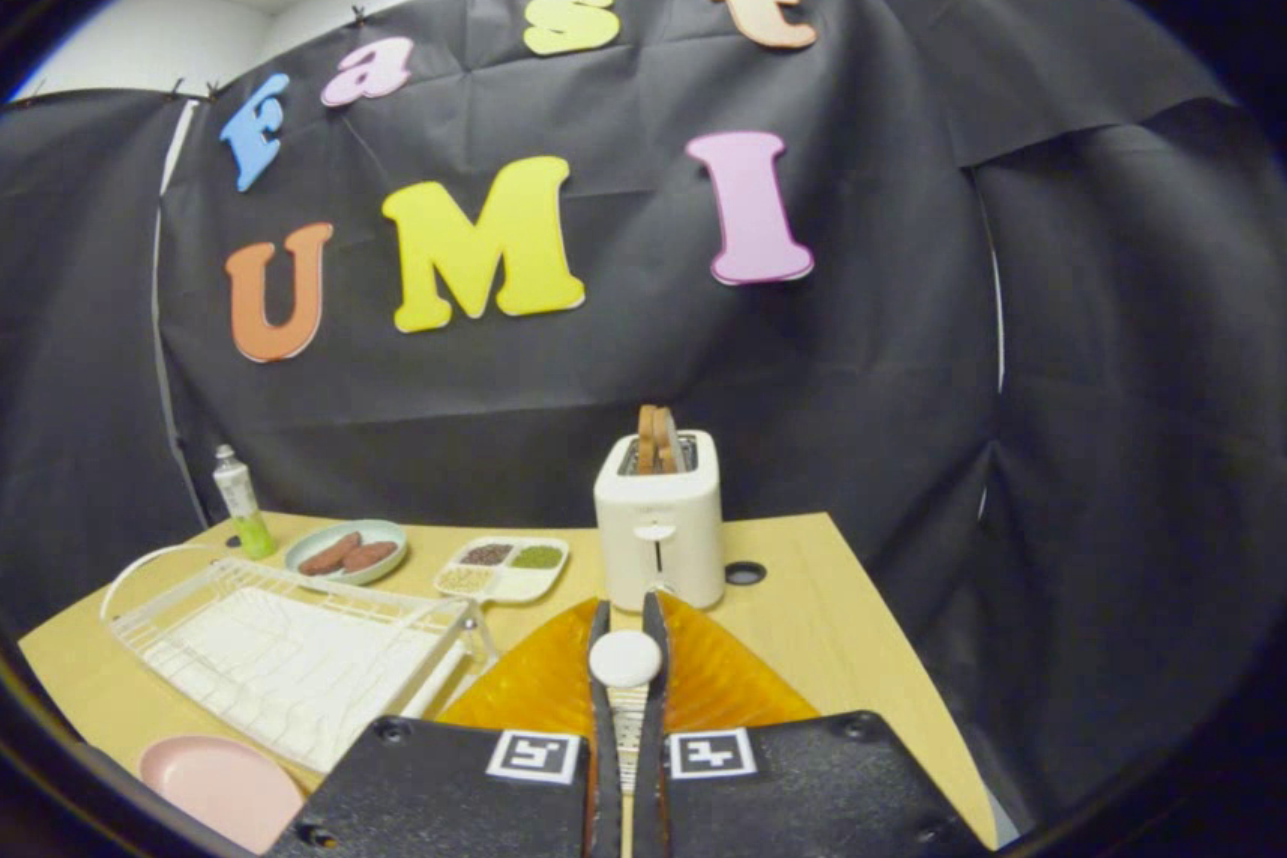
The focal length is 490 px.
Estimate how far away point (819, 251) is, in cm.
68.3
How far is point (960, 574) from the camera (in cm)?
74.6
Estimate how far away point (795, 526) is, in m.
0.664
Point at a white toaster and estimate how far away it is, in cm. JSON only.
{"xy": [658, 508], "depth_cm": 42.9}
